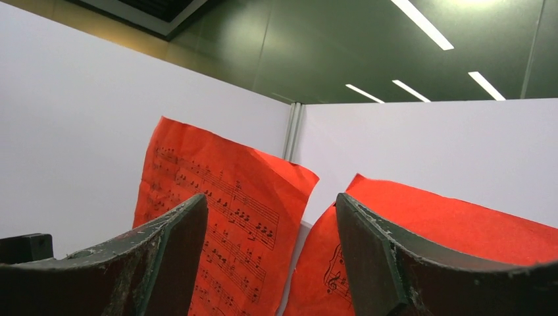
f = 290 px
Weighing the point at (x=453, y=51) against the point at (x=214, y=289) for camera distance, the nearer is the point at (x=214, y=289).
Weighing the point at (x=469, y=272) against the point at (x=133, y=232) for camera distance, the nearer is the point at (x=469, y=272).
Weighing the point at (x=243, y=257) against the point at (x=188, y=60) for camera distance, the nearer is the point at (x=243, y=257).
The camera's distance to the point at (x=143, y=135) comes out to 711 mm.
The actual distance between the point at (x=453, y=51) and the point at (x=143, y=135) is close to 871 mm.
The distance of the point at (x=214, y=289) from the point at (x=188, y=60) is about 2768 mm.
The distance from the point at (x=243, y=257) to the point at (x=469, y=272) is 155 mm.
